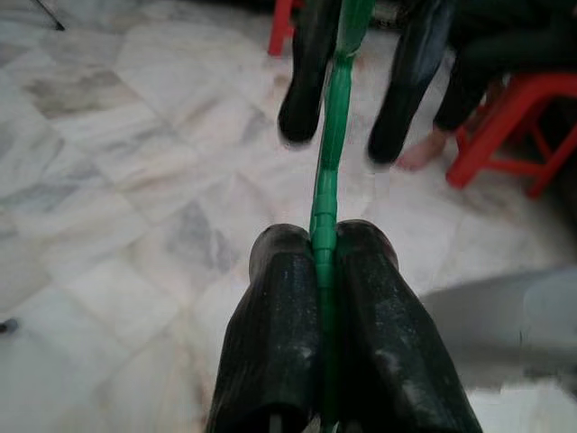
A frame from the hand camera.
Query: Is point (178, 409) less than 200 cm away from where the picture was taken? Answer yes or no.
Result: Yes
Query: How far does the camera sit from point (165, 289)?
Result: 0.914 m
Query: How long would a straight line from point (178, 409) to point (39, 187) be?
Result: 0.749 m
